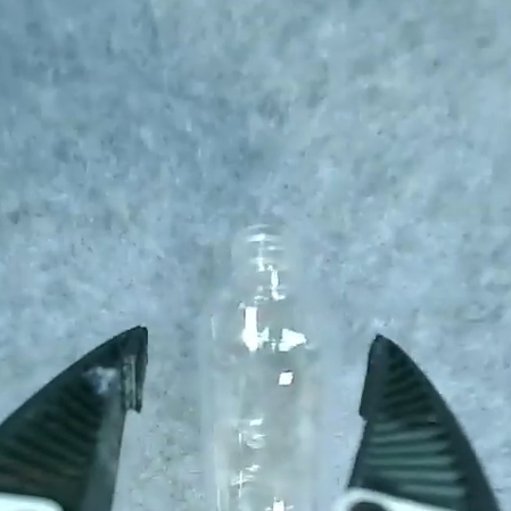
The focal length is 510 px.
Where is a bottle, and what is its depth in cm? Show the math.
Pixel: (261, 368)
Endpoints: (200, 372), (321, 372)
Size in the image = 321 − 200 = 121 px
Real size ≈ 4.2 cm
Depth = focal length × real size ÷ size in the image = 510 × 4.2 ÷ 121 = 17.7 cm
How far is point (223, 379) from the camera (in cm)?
18.1
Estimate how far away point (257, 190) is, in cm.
15.2
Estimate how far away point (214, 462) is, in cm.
19.6
